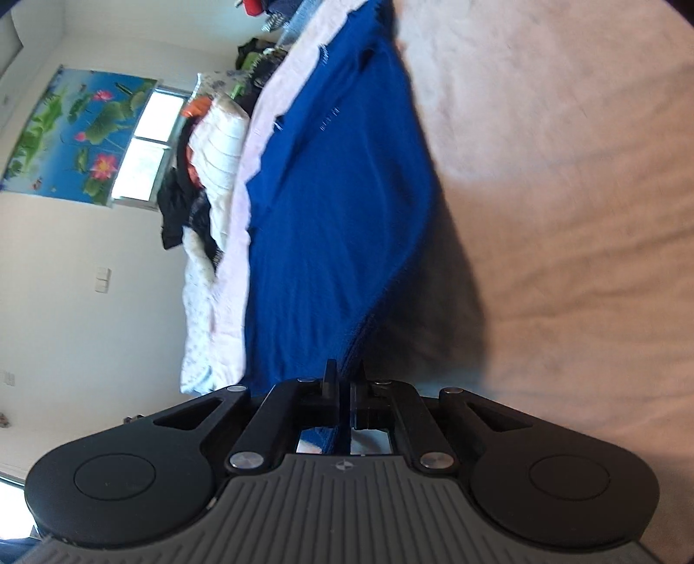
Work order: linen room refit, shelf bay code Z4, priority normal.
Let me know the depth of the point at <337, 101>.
34.6 centimeters
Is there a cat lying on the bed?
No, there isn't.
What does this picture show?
A black gripper holds the edge of a blue piece of fabric spread on a pale pinkish bed, with piled clothes, a window and a floral picture on the wall beyond.
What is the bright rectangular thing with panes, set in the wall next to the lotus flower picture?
A window
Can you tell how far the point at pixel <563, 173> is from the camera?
12.1 centimeters
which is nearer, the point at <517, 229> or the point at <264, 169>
the point at <517, 229>
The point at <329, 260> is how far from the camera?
29.5 centimeters
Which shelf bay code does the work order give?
Z4
